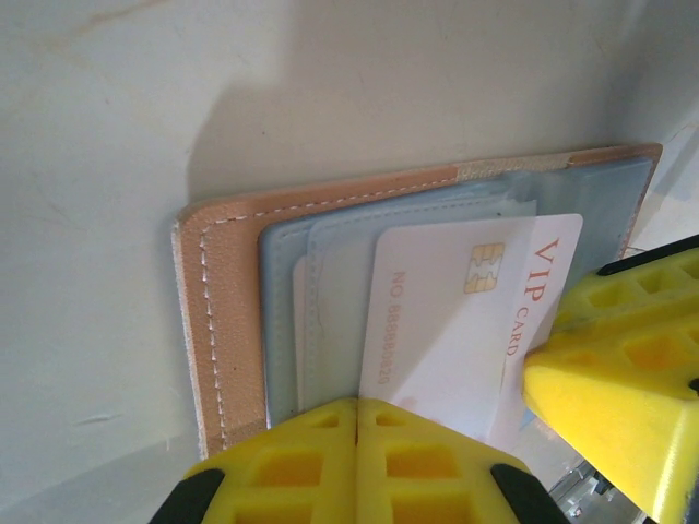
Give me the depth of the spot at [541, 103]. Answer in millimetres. I'd say 102 millimetres.
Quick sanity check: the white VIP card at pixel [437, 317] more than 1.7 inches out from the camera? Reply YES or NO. YES
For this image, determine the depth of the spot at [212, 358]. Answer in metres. Somewhere near 0.07 metres.
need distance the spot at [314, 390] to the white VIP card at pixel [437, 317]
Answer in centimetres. roughly 3 centimetres
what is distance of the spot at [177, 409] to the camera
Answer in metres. Estimated at 0.08 metres.
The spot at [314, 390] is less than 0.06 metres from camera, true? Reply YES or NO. NO
